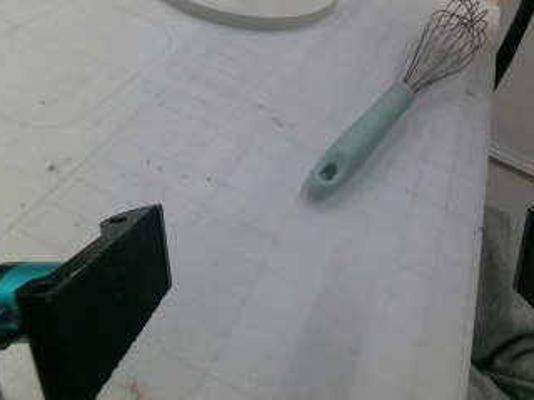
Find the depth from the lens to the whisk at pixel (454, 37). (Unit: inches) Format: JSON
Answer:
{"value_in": 16.4}
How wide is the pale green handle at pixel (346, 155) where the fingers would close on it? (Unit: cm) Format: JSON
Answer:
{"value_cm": 2.3}
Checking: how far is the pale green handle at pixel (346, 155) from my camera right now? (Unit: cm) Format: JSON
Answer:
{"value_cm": 23.5}
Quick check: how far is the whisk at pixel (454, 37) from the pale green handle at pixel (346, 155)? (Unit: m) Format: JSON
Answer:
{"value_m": 0.282}
